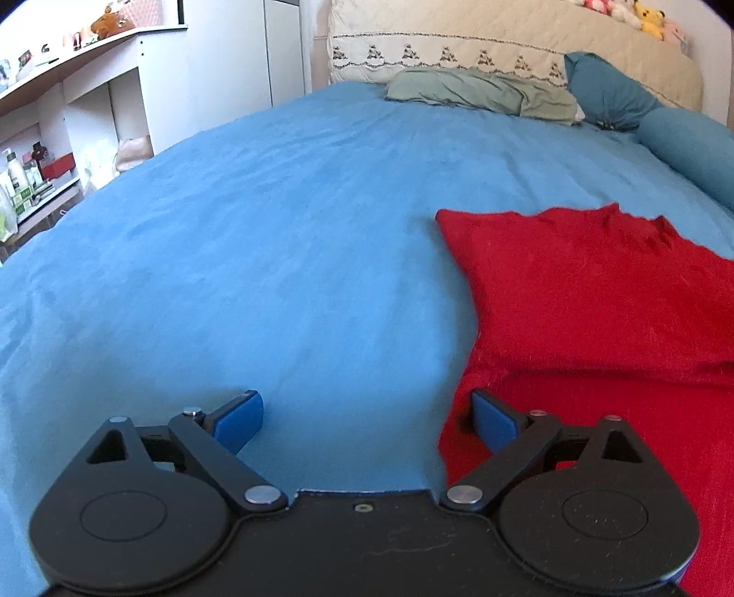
(1) Do you have the teal cushion in sight? Return JSON.
Solution: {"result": true}
(2) Compare the depth of the spot at (120,290) and the spot at (466,223). Which is farther? Return JSON.
Solution: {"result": "spot at (466,223)"}
(3) Find a green pillow. Give the pixel, then the depth in centimetres. Return JSON.
Solution: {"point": [477, 92], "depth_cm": 83.5}
(4) Find a bed. Give the pixel, then the depth in centimetres. Return JSON.
Solution: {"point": [257, 257], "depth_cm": 22.3}
(5) What depth would a depth sensor at the camera report for the red garment at (597,294), in centimetres? Return JSON.
Solution: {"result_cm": 18.0}
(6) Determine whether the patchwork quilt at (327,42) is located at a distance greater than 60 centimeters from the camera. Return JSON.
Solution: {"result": null}
